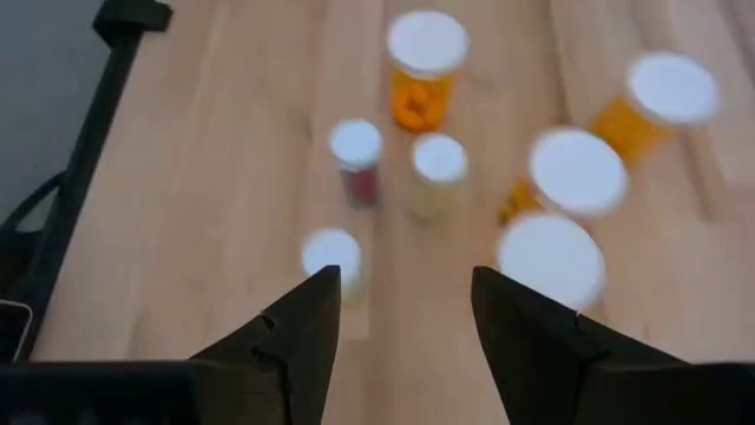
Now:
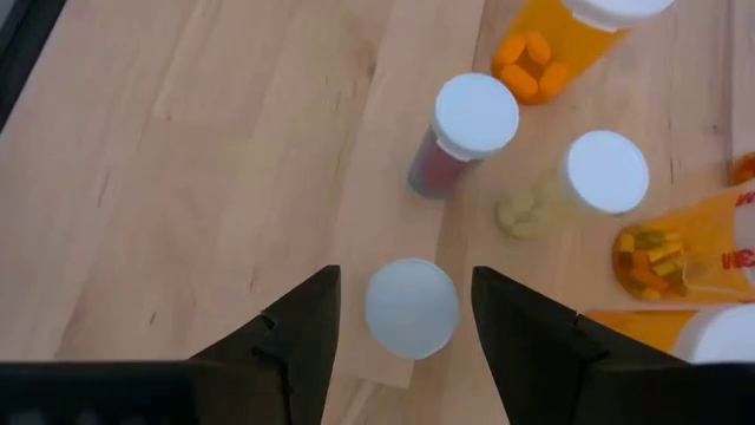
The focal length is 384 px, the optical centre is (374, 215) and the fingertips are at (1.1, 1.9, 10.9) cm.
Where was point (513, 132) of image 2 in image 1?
[375, 148]
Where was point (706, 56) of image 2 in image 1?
[541, 72]
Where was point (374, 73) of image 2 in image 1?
[311, 136]
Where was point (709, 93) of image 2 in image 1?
[548, 96]
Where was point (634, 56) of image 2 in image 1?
[490, 84]
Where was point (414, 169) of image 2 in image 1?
[346, 192]
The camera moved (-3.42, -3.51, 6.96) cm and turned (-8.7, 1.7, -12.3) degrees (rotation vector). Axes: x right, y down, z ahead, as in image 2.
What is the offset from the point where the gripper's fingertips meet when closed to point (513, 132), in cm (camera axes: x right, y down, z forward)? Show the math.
Match in image 1: (375, 148)
Lens distortion: small
Without the rotation = (375, 148) rotated by (8.7, -1.7, 12.3) degrees = (385, 87)
Disparity in x = 385 - 513 = -128 px
Pixels from centre = 385 - 374 = 11 px
Depth = (focal length * move right - pixels from centre * move ahead) / disparity = (384 * (-3.42) - 11 * 6.96) / (-128) = (-1313.28 - 76.56) / (-128) = -1389.84 / (-128) = 10.9 cm
Right of the camera = (x - centre x) * depth / focal length = (513 - 374) * 10.9 / 384 = 3.9 cm
Down from the camera = (y - centre y) * depth / focal length = (132 - 215) * 10.9 / 384 = -2.4 cm
Offset = (right, down, depth) - fingertips = (3.9, -2.4, 10.9) - (1.1, 1.9, 10.9) = (2.8, -4.3, 0.0) cm
Between the fingers? no
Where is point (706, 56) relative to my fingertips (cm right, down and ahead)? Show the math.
Match in image 1: (541, 72)
Lens distortion: small
Without the rotation = (541, 72) rotated by (8.7, -1.7, 12.3) degrees = (572, 45)
Disparity in x = 572 - 706 = -134 px
Pixels from centre = 572 - 374 = 198 px
Depth = (focal length * move right - pixels from centre * move ahead) / disparity = (384 * (-3.42) - 198 * 6.96) / (-134) = (-1313.28 - 1378.08) / (-134) = -2691.36 / (-134) = 20.1 cm
Right of the camera ≈ 17.6 cm
Down from the camera ≈ -8.4 cm
Offset = (right, down, depth) - fingertips = (17.6, -8.4, 20.1) - (1.1, 1.9, 10.9) = (16.5, -10.3, 9.2) cm
Between the fingers? no
